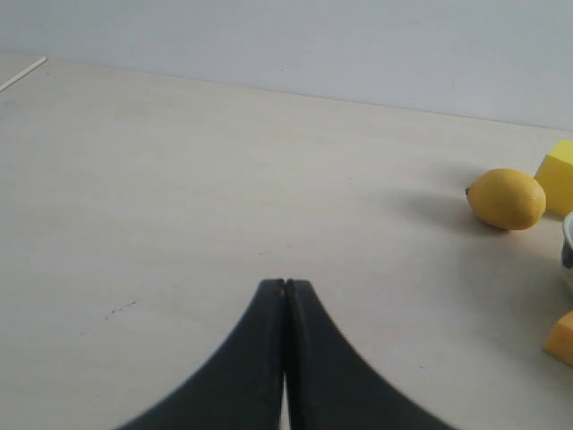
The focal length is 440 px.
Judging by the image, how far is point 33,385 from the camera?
268 millimetres

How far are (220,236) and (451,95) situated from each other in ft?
1.453

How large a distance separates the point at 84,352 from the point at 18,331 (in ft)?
0.161

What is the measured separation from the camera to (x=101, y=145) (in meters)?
0.495

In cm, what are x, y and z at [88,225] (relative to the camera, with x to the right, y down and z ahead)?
(-17.1, 2.6, 38.6)

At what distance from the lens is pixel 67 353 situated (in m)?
0.287

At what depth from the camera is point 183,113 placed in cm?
58.3

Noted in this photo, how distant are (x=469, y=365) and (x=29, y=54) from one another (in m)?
0.732

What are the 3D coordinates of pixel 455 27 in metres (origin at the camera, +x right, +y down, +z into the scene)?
(0.229, -0.226, 0.599)

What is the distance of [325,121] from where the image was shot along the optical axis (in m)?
0.608

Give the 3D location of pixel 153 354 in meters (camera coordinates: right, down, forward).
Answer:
(-0.086, 0.104, 0.291)

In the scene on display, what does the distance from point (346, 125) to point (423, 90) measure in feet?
0.472

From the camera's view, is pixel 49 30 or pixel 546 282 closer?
pixel 546 282

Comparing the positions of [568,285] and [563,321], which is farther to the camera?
[568,285]

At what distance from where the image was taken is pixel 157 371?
282 mm

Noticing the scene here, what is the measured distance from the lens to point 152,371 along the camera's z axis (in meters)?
0.281

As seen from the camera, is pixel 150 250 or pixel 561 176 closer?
pixel 150 250

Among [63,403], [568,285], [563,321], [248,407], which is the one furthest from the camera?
[568,285]

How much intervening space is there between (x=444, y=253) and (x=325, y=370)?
1.163ft

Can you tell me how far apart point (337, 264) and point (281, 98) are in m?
0.353

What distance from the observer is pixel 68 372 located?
277 mm

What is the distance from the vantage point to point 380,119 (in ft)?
2.076

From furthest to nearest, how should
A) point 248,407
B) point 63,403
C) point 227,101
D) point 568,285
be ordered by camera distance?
point 227,101
point 568,285
point 63,403
point 248,407
